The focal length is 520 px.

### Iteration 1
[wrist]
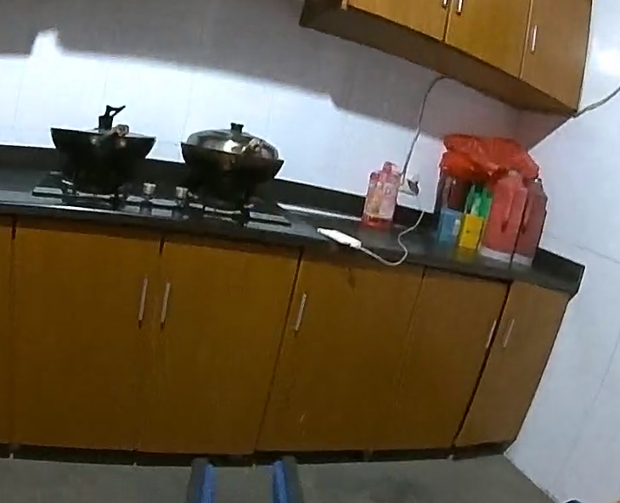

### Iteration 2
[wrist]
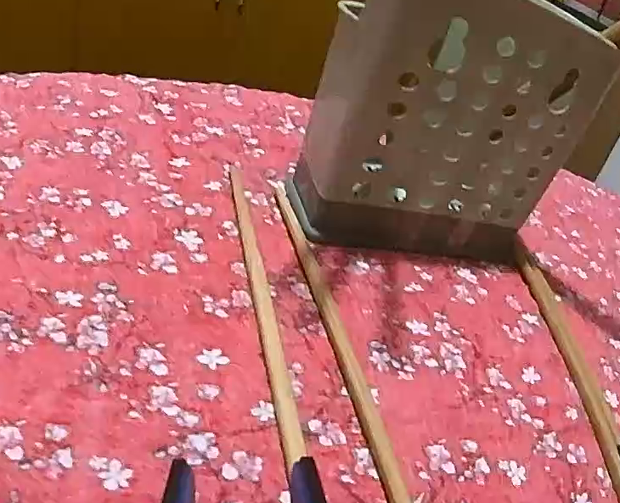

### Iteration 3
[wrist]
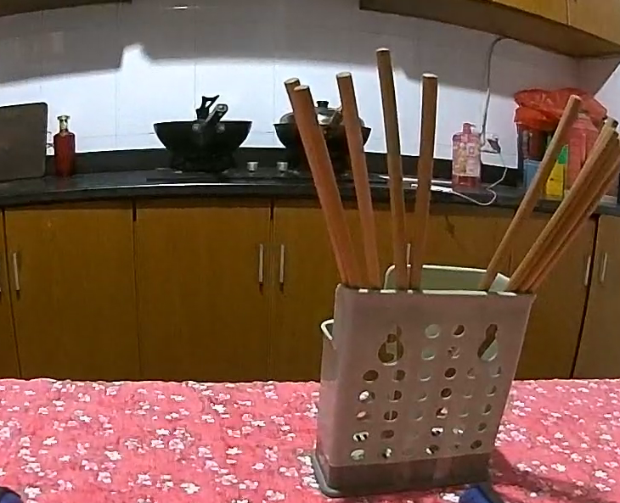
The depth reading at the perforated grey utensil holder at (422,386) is 0.31 m.
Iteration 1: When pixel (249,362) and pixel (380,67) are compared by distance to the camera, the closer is pixel (249,362).
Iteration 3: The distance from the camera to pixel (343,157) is 1.70 m.
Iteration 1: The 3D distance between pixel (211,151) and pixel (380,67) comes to 0.87 m.
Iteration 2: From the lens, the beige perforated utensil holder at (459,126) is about 0.22 m away.
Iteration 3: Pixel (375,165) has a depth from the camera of 2.03 m.
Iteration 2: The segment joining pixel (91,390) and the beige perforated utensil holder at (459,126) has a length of 0.18 m.
